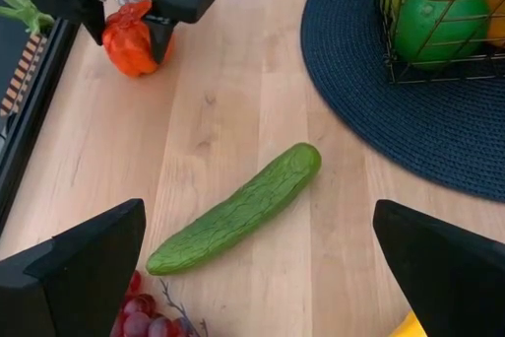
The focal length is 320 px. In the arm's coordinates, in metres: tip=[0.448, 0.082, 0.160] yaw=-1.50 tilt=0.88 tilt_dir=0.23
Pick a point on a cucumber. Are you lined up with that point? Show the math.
Cucumber: pixel (265, 195)
Where the gripper would land if lowered vertically: (282, 287)
Error right in the image ≈ -0.007 m
Error up in the image ≈ 0.062 m
Image right, in the arm's axes = (cos(yaw), sin(yaw)) = (cos(-1.50), sin(-1.50)) = (0.071, -0.997)
Image up, in the arm's axes = (-sin(yaw), cos(yaw)) = (0.997, 0.071)
Move = error right * image right + error up * image up = -0.007 * (0.071, -0.997) + 0.062 * (0.997, 0.071) = (0.061, 0.011) m
Target = tip + move = (0.448, 0.082) + (0.061, 0.011) = (0.509, 0.093) m
Length of the move = sqrt(0.061^2 + 0.011^2) = 0.062 m
Lined up (within 0.02 m)? 0.062 >= 0.02, so no
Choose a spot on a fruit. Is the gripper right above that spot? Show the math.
Fruit: pixel (420, 11)
Where the gripper would land if lowered vertically: (282, 287)
Error right in the image ≈ 0.121 m
Error up in the image ≈ 0.177 m
Image right, in the arm's axes = (cos(yaw), sin(yaw)) = (cos(-1.50), sin(-1.50)) = (0.071, -0.997)
Image up, in the arm's axes = (-sin(yaw), cos(yaw)) = (0.997, 0.071)
Move = error right * image right + error up * image up = 0.121 * (0.071, -0.997) + 0.177 * (0.997, 0.071) = (0.185, -0.108) m
Target = tip + move = (0.448, 0.082) + (0.185, -0.108) = (0.633, -0.026) m
Length of the move = sqrt(0.185^2 + (-0.108)^2) = 0.214 m
Lined up (within 0.02 m)? 0.214 >= 0.02, so no
